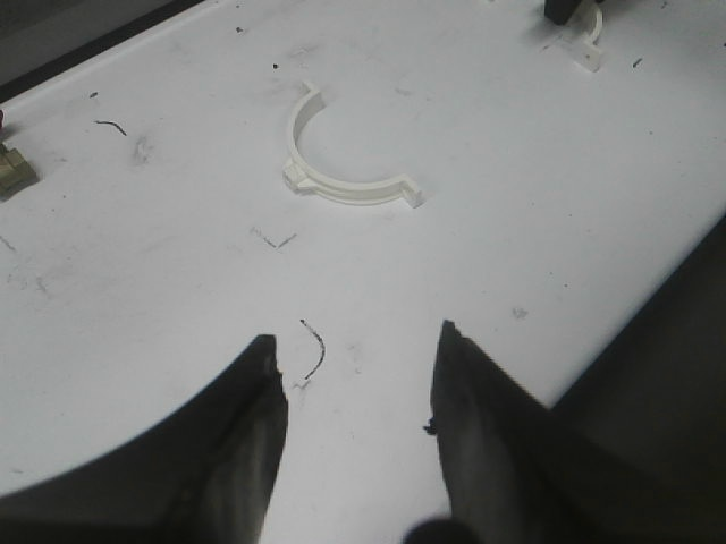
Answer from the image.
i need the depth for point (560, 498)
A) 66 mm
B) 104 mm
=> A) 66 mm
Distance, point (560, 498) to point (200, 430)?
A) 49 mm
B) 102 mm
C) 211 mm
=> A) 49 mm
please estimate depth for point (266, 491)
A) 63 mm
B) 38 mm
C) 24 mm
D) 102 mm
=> D) 102 mm
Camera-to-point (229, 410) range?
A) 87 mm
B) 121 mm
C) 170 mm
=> A) 87 mm
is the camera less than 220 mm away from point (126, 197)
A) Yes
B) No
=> B) No
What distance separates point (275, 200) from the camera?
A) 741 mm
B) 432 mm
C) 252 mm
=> B) 432 mm
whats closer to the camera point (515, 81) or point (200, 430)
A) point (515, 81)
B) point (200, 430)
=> B) point (200, 430)
